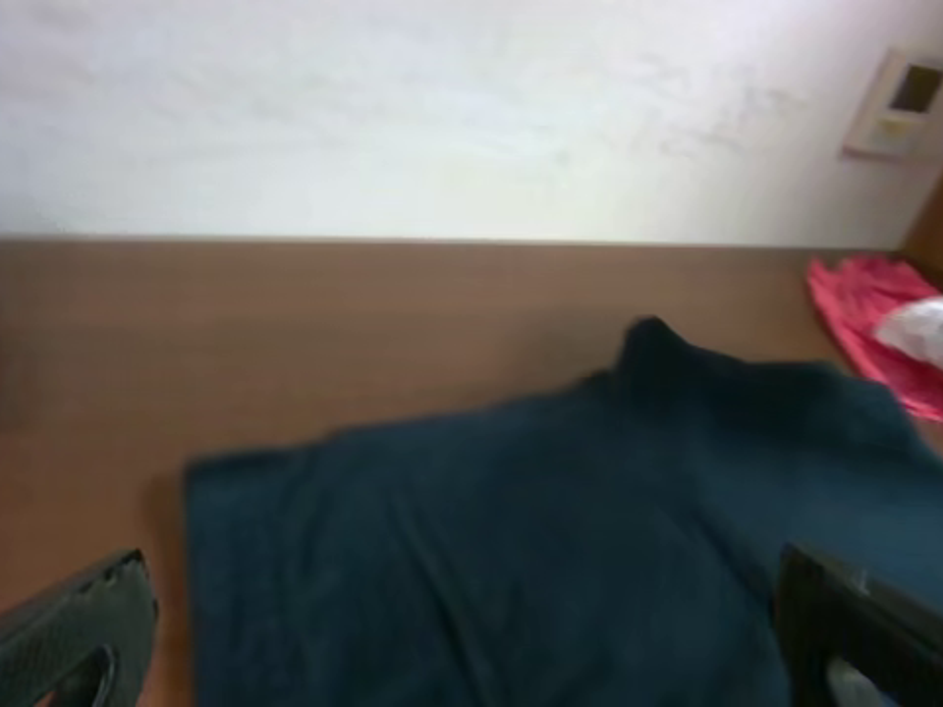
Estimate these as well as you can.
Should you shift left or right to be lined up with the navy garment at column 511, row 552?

Right, judging by the image.

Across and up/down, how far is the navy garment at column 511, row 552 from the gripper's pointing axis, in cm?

The gripper should go 2.2 centimetres to the right and 16.3 centimetres down.

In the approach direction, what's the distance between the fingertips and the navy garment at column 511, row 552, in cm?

It's 17.8 centimetres.

